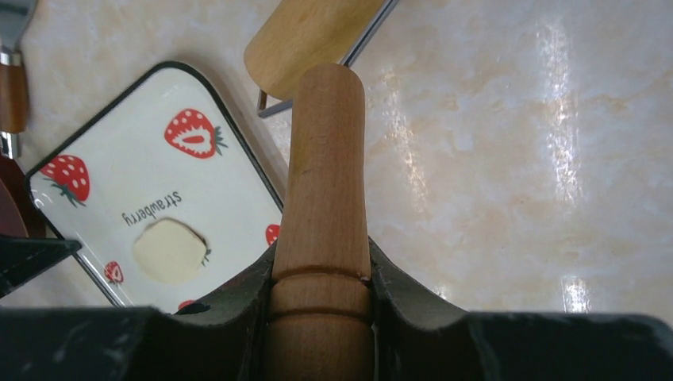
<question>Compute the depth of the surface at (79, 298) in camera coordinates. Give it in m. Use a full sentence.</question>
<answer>Judging by eye, the surface at (79, 298) is 0.546m from the camera.</answer>
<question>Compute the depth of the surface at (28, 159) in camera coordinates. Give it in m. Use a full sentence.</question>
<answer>Judging by eye, the surface at (28, 159) is 0.423m from the camera.</answer>
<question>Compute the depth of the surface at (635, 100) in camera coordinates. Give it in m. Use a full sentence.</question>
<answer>Judging by eye, the surface at (635, 100) is 0.194m from the camera.</answer>
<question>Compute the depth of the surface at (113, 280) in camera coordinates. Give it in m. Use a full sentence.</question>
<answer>Judging by eye, the surface at (113, 280) is 0.476m from the camera.</answer>
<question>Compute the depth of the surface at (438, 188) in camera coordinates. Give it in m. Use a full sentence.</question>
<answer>Judging by eye, the surface at (438, 188) is 0.258m from the camera.</answer>
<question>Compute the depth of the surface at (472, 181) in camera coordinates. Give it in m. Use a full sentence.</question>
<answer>Judging by eye, the surface at (472, 181) is 0.246m from the camera.</answer>
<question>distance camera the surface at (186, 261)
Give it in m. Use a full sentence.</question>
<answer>Seen from the camera, the surface at (186, 261) lies at a depth of 0.393m.</answer>
